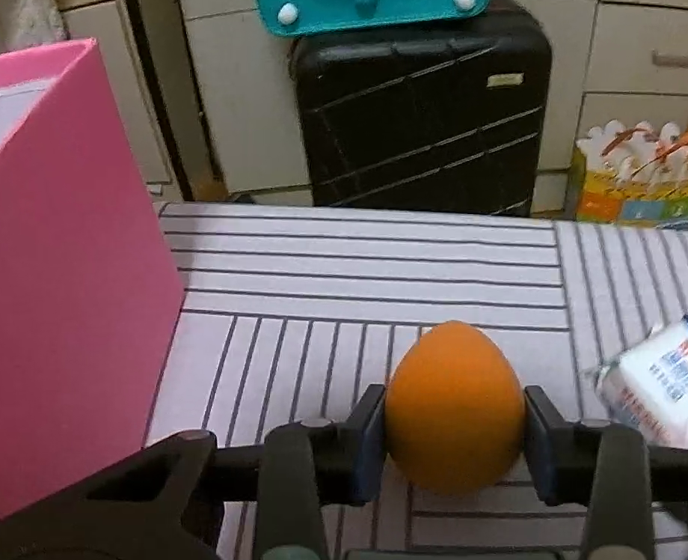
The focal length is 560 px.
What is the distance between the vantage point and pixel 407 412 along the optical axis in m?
0.13

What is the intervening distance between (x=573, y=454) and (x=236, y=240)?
6.93 inches

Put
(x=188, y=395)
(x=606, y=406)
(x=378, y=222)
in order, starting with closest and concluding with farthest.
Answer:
(x=606, y=406) → (x=188, y=395) → (x=378, y=222)

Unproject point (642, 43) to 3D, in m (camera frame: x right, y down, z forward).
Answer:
(0.518, -0.429, 0.830)

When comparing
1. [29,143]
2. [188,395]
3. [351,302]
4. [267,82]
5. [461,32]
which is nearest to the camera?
[29,143]

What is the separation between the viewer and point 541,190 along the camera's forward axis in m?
1.11

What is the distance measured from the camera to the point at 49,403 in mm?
127

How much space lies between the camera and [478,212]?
83.9cm

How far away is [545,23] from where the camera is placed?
2.706 feet

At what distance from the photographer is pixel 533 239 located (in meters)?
0.22

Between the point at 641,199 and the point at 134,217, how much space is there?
985 mm

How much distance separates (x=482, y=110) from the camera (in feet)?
2.33

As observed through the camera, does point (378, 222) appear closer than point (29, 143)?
No

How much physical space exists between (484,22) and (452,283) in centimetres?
58.5

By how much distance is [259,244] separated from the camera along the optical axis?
0.24m

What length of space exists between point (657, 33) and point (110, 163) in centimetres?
98.8

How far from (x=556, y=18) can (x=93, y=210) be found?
890mm

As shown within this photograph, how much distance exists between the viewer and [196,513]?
79 mm

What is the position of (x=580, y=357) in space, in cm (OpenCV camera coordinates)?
(8.3, 2.8, 18.4)

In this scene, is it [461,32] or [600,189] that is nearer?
[461,32]

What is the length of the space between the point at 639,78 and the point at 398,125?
20.59 inches

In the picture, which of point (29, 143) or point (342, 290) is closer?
point (29, 143)

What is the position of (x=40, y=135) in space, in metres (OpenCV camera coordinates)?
(-0.078, -0.035, 0.121)
